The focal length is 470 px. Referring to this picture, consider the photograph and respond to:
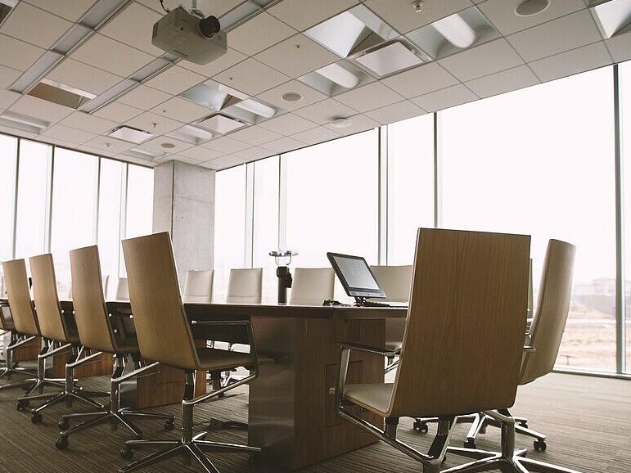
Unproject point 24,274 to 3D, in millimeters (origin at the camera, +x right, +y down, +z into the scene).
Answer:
(-2250, 290, 3424)

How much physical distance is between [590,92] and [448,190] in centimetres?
189

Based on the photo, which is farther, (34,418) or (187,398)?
(34,418)

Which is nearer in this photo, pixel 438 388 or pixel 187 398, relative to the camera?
pixel 438 388

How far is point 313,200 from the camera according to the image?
840 centimetres

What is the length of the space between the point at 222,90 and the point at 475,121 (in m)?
3.46

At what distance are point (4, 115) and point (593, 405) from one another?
815cm

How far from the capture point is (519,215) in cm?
648

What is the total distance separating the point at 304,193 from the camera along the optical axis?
28.1 feet

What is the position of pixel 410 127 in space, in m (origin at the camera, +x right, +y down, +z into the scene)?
(1.36, -1.58, 7.29)

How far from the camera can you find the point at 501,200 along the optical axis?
6602mm

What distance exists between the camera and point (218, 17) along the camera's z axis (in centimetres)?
466

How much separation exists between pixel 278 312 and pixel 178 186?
25.1 ft

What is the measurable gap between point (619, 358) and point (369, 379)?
4.16m

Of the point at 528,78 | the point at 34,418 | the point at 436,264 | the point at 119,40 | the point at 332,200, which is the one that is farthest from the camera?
the point at 332,200

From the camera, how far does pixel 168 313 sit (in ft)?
6.63

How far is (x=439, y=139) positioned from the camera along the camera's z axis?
22.7 ft

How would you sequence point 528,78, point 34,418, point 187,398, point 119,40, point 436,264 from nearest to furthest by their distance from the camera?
point 436,264 → point 187,398 → point 34,418 → point 119,40 → point 528,78

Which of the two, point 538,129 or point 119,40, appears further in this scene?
point 538,129

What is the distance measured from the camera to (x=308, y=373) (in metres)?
2.34

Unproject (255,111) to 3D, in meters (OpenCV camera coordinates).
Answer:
(-0.89, -1.78, 6.92)

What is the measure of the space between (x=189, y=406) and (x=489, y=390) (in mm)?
1328

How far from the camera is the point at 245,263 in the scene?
906cm
